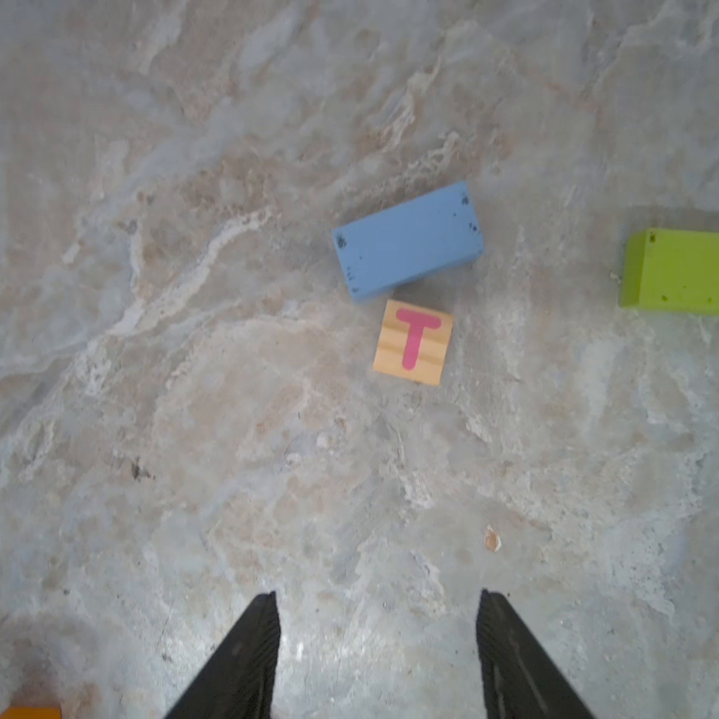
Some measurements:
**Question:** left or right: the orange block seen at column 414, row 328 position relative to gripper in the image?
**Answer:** right

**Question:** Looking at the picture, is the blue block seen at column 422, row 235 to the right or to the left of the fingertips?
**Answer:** right

